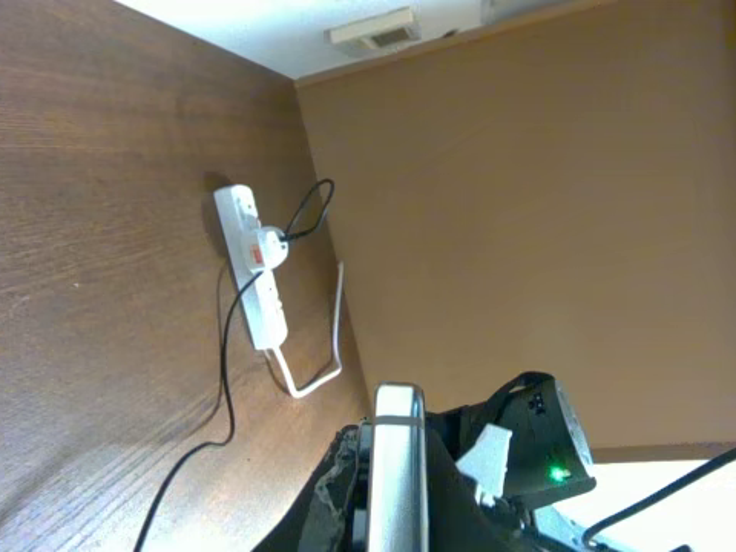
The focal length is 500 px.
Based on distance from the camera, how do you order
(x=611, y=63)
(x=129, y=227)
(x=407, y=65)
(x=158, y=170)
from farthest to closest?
(x=407, y=65), (x=611, y=63), (x=158, y=170), (x=129, y=227)

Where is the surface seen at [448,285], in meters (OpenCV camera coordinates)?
(0.159, 0.019, 0.970)

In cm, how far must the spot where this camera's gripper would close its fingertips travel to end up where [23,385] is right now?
33.4

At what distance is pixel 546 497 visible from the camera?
0.27 meters

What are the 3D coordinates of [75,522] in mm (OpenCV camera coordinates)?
(-201, 170, 352)

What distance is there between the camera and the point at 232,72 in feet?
2.35

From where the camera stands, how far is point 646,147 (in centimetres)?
83.1

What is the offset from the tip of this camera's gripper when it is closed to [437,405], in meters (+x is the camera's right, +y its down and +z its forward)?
(0.140, 0.234, 0.927)

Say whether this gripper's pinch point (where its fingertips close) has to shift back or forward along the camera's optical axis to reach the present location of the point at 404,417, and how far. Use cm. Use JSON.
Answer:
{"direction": "back", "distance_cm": 2.5}

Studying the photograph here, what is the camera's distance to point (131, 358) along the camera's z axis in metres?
0.43

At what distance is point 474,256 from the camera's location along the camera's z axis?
945 millimetres

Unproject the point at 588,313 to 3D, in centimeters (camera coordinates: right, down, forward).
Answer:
(41.2, 7.0, 90.7)

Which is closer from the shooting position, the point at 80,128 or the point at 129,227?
the point at 80,128

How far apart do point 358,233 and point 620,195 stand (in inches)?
19.35

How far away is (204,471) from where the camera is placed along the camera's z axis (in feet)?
1.62

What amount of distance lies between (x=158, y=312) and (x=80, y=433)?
132 millimetres

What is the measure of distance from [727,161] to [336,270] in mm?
727

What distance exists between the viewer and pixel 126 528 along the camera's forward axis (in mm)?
392

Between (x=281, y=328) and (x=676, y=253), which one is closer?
(x=281, y=328)

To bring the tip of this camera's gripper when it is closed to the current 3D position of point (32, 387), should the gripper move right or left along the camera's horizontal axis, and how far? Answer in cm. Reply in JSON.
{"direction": "left", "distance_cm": 22.7}

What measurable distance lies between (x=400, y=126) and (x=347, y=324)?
1.311ft

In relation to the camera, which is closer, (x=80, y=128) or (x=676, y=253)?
(x=80, y=128)

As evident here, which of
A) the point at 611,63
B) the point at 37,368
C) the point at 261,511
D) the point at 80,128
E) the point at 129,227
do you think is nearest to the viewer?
the point at 37,368

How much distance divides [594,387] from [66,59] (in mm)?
938

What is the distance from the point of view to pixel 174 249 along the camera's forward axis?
514mm

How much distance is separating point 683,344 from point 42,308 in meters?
0.96

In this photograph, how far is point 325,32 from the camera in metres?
0.73
